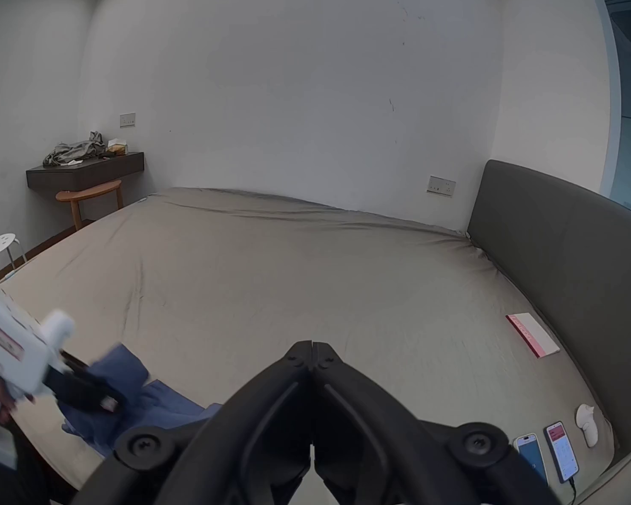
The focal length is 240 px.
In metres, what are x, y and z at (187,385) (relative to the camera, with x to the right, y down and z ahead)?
(-0.233, 0.247, 0.364)

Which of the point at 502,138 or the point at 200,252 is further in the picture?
the point at 502,138

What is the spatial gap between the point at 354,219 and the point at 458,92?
3.268 feet

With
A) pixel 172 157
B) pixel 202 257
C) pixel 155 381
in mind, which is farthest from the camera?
pixel 172 157

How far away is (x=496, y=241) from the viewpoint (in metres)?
1.035

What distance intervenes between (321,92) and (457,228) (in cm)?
117.9

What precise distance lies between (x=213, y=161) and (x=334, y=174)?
0.759m

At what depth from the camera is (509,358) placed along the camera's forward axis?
48.9cm

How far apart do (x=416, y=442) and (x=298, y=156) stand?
55.40 inches

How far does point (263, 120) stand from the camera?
4.042ft

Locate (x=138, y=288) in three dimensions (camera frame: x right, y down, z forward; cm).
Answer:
(-49.3, 10.5, 55.6)

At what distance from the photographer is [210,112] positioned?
4.001ft

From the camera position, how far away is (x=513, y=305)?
2.344 ft

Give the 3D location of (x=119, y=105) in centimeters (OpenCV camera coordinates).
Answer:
(-147.8, -109.1, 118.8)

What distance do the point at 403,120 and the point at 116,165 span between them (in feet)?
5.842

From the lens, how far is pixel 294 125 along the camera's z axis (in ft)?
4.055

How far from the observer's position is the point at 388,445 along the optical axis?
0.049 meters

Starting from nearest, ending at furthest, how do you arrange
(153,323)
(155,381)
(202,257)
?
1. (155,381)
2. (153,323)
3. (202,257)

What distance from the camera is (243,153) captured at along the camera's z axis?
132.8 centimetres

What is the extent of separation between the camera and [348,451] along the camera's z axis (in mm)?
66

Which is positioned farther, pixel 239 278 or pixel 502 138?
pixel 502 138

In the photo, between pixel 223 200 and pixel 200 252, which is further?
pixel 223 200

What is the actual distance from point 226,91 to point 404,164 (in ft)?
3.717
